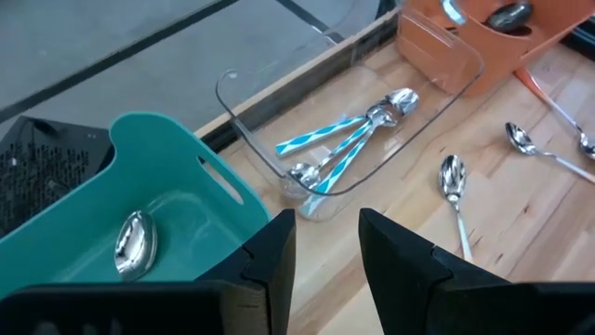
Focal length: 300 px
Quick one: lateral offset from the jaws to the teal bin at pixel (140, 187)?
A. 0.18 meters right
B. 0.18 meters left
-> B
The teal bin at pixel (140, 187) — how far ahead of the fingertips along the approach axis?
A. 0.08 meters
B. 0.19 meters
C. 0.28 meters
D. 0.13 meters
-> B
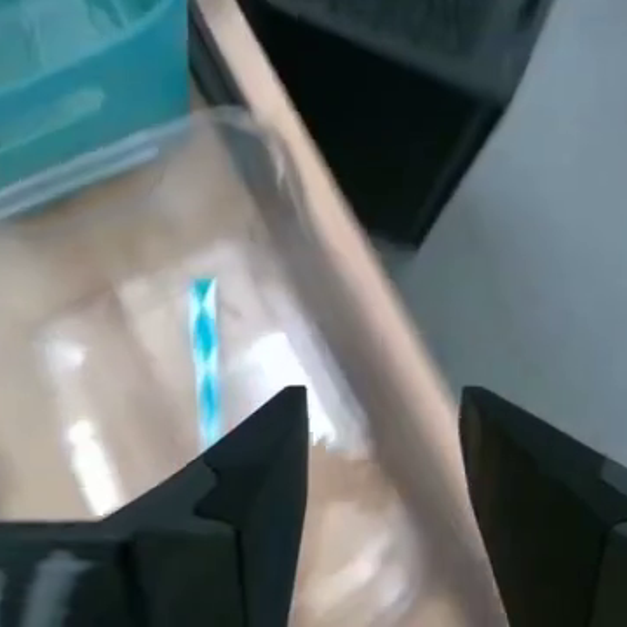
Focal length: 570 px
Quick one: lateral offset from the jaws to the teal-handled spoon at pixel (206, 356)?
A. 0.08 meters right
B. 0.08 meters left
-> B
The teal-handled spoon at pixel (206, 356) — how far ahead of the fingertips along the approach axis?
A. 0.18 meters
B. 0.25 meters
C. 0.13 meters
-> A
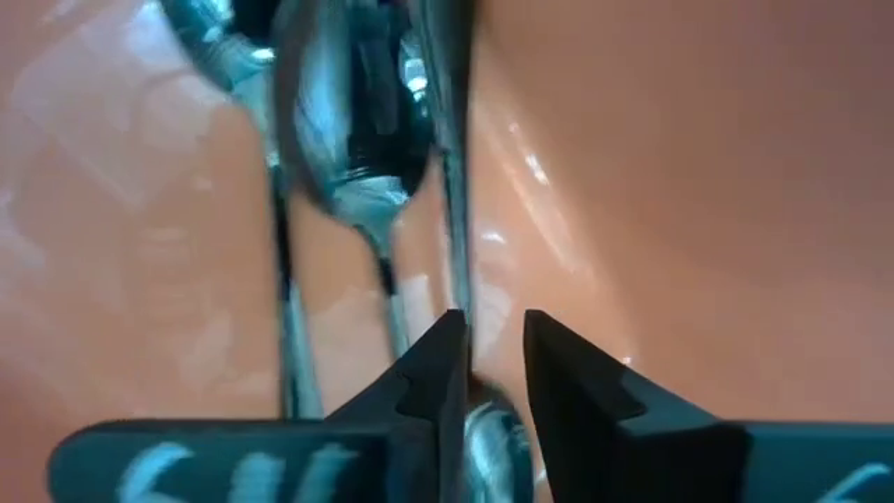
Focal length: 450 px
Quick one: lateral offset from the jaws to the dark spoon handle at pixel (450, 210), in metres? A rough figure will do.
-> 0.01 meters left
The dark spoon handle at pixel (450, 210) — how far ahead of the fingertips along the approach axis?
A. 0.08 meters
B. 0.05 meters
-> B
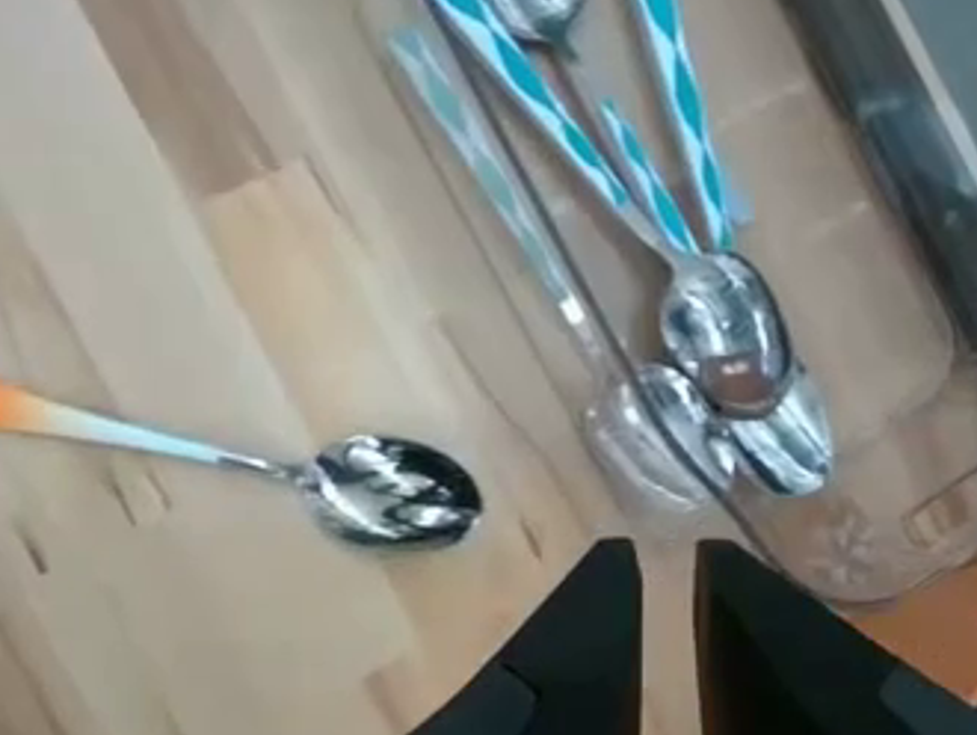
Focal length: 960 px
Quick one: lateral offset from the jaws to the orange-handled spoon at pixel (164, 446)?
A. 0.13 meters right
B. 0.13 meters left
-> B
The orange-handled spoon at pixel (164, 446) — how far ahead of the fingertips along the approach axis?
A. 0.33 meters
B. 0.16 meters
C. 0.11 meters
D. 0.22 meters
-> B
